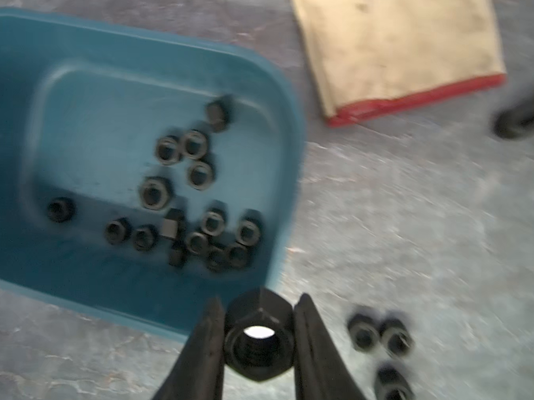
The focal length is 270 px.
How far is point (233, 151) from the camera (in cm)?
21.1
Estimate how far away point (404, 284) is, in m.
0.200
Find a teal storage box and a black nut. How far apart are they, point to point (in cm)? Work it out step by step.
Teal storage box: pixel (59, 96), depth ≈ 22.7 cm
Black nut: pixel (257, 348), depth ≈ 8.9 cm
Difference across the image ≈ 20.1 cm
Depth difference = 22.7 - 8.9 = 13.8 cm
Total distance = sqrt(difference across the image^2 + depth difference^2) = sqrt(20.1^2 + 13.8^2) = 24.4 cm
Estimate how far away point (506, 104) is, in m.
0.192
